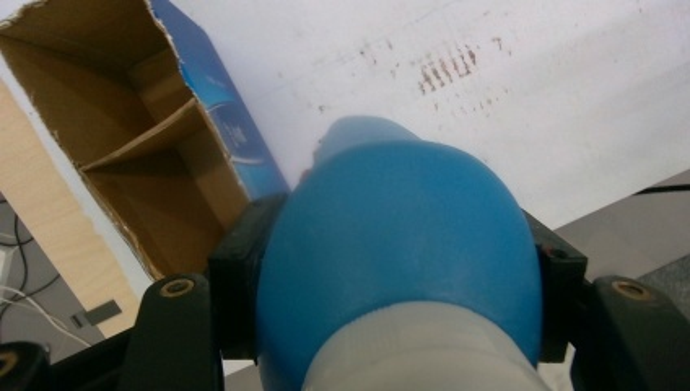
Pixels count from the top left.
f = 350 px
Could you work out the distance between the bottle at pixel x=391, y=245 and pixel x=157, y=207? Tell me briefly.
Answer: 307 mm or so.
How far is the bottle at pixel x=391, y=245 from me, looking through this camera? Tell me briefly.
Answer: It's about 67 mm away.
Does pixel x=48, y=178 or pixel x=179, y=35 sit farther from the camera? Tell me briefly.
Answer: Pixel x=48, y=178, I'd say.
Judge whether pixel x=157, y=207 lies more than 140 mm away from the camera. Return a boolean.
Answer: True
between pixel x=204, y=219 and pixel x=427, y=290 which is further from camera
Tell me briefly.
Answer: Pixel x=204, y=219 is further away.
